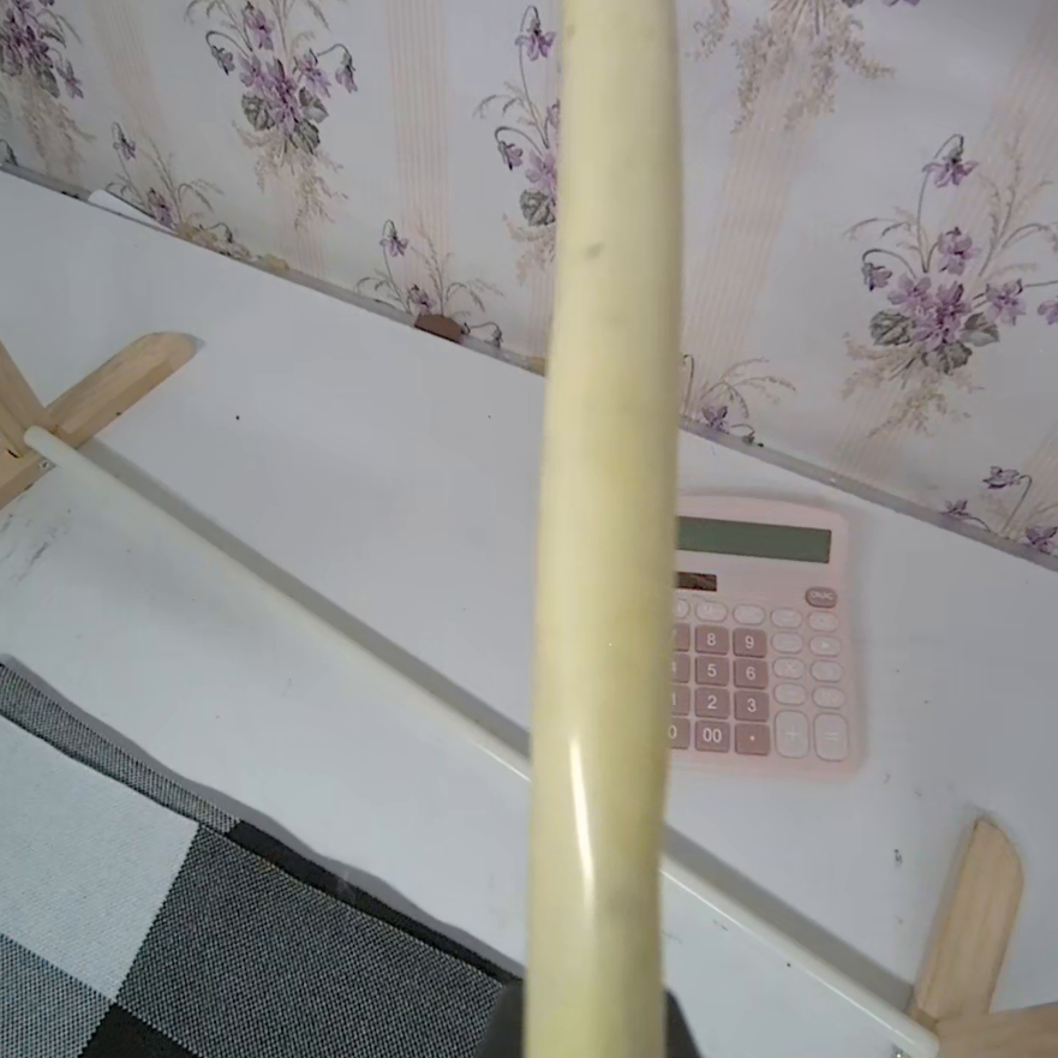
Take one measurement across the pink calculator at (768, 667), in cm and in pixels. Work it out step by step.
Real span ~ 14.7 cm
Edges: (764, 772), (775, 501)
Span in pixels = sqrt((775 - 764)**2 + (772 - 501)**2) = 271 px
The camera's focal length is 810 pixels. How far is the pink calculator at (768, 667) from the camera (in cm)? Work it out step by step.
Depth = focal length * real span / span in pixels = 810 * 14.7 / 271 = 43.9 cm
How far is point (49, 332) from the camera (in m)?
0.57
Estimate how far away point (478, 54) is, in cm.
47.4
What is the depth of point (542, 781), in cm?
6.6
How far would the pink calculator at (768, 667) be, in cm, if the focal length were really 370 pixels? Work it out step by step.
Depth = focal length * real span / span in pixels = 370 * 14.7 / 271 = 20.1 cm
